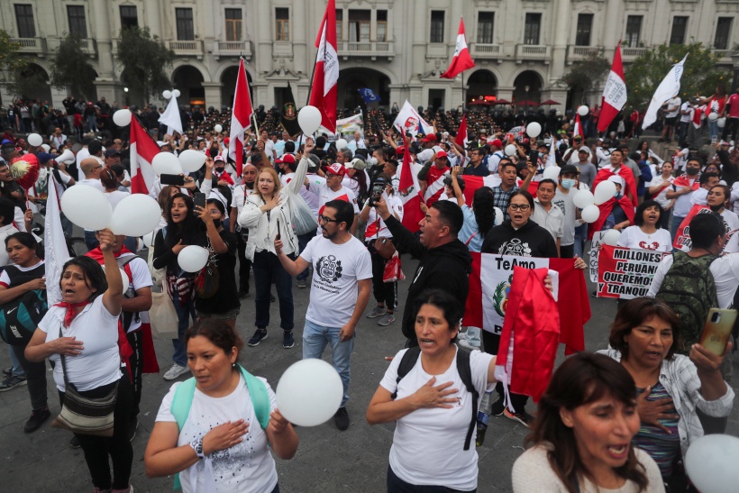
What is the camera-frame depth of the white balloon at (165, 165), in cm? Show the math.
Edge pixels: (151, 164), (180, 164)
Actual size parallel to the image plane ≈ 28.4 cm
Size in the image = 180 − 151 = 29 px
Focal length ≈ 500 px
Depth = focal length × actual size ÷ size in the image = 500 × 28.4 ÷ 29 = 489.7 cm
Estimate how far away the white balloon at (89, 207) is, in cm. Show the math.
Edge pixels: (60, 208), (112, 208)
Actual size parallel to the image plane ≈ 28.4 cm
Size in the image = 112 − 60 = 52 px
Depth = focal length × actual size ÷ size in the image = 500 × 28.4 ÷ 52 = 273.1 cm
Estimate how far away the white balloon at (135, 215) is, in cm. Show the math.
Edge pixels: (111, 217), (161, 216)
Actual size parallel to the image plane ≈ 29.7 cm
Size in the image = √((161 − 111)² + (217 − 216)²) = 50 px
Depth = focal length × actual size ÷ size in the image = 500 × 29.7 ÷ 50 = 297.0 cm
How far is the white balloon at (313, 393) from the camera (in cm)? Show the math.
Edge pixels: (309, 358), (309, 427)
Actual size parallel to the image plane ≈ 24.4 cm
Size in the image = 427 − 358 = 69 px
Depth = focal length × actual size ÷ size in the image = 500 × 24.4 ÷ 69 = 176.8 cm
